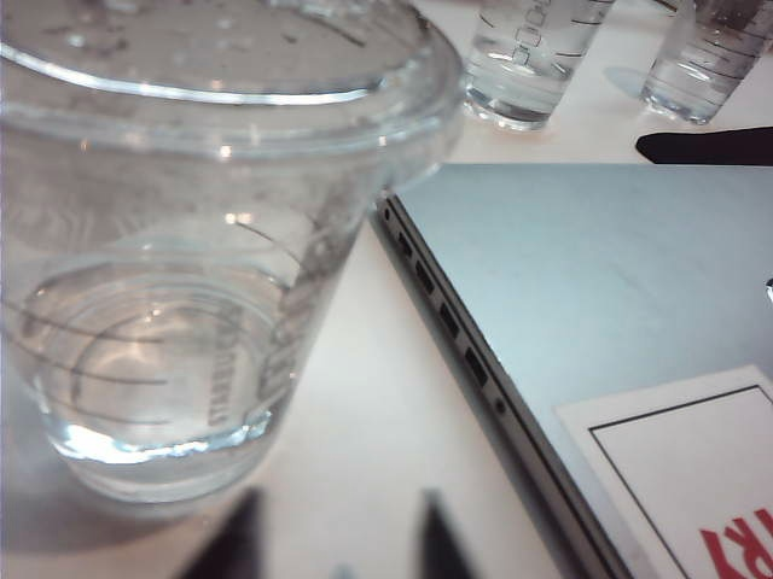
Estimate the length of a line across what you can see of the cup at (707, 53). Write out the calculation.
Actual size ≈ 6.9 cm
Endpoints: (667, 35), (747, 72)
Size in the image = √((747 - 667)² + (72 - 35)²) = 88 px
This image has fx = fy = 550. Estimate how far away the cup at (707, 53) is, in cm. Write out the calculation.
Distance from the camera = focal length × actual size / size in the image = 550 × 6.9 / 88 = 43.1 cm
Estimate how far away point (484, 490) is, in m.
0.157
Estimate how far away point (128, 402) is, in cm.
10.2
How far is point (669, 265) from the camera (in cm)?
23.5
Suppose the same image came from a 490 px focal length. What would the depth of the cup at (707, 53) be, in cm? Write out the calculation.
Distance from the camera = focal length × actual size / size in the image = 490 × 6.9 / 88 = 38.4 cm
